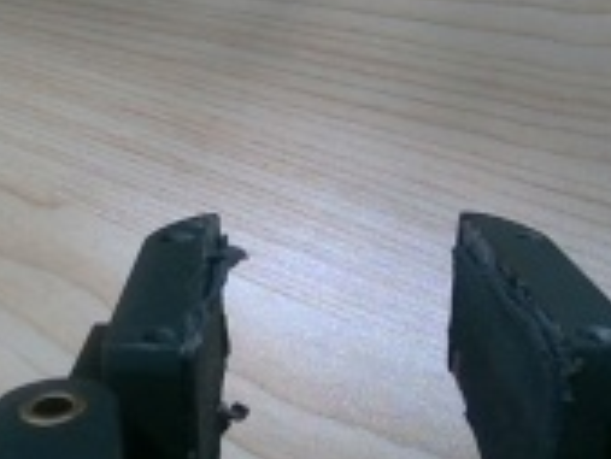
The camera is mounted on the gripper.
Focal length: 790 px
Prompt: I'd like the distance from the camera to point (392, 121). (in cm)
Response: 17.3 cm.

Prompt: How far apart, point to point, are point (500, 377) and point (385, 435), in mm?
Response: approx 63 mm

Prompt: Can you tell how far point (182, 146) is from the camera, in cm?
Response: 19.0 cm, roughly.

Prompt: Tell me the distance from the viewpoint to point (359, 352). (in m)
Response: Close to 0.152 m.

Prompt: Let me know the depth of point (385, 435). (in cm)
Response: Roughly 14.4 cm from the viewpoint.

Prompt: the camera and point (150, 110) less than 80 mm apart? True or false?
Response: False.

